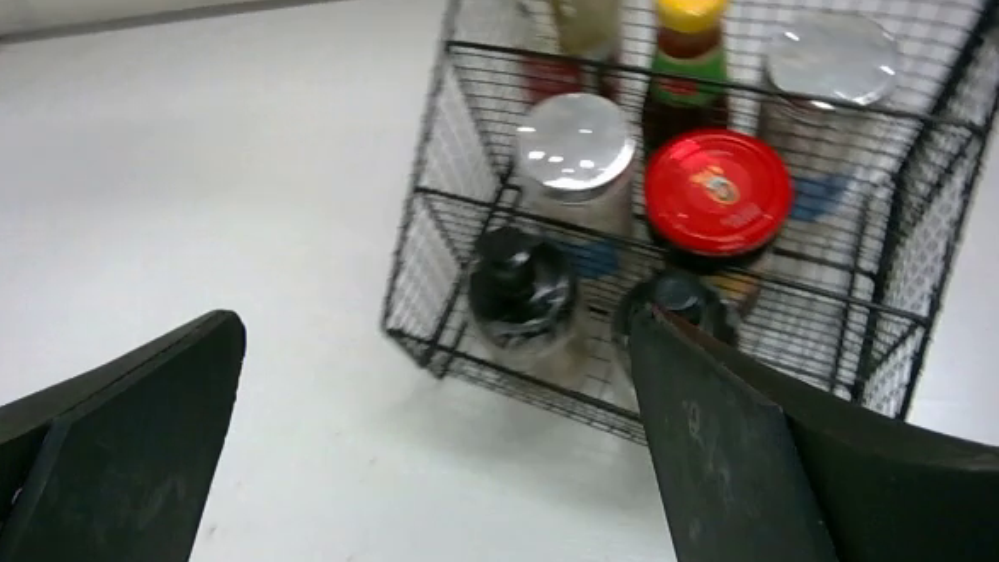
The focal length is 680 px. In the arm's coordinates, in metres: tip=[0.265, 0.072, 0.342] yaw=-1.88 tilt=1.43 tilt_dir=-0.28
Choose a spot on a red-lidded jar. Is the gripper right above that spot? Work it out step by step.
Red-lidded jar: pixel (717, 184)
Where the gripper would land: (587, 528)
Error right in the picture ≈ 0.093 m
Error up in the picture ≈ 0.121 m
Picture right, in the arm's axes = (cos(yaw), sin(yaw)) = (cos(-1.88), sin(-1.88)) = (-0.304, -0.953)
Picture up, in the arm's axes = (-sin(yaw), cos(yaw)) = (0.953, -0.304)
Move = error right × picture right + error up × picture up = 0.093 × (-0.304, -0.953) + 0.121 × (0.953, -0.304) = (0.087, -0.125) m
Goal = tip + move = (0.265, 0.072) + (0.087, -0.125) = (0.352, -0.053) m
Length of the move = √(0.087² + (-0.125)²) = 0.152 m
Lined up (within 0.02 m)? 0.152 ≥ 0.02, so no
